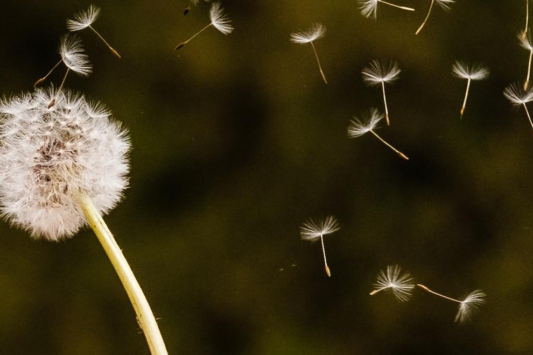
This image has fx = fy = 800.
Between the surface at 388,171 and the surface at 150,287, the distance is 7.4 cm.
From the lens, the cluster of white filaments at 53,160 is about 19.2 cm away.
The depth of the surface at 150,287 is 22.5 cm.
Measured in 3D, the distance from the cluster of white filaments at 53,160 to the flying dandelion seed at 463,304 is 11.8 cm.
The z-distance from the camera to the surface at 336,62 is 22.5 cm.
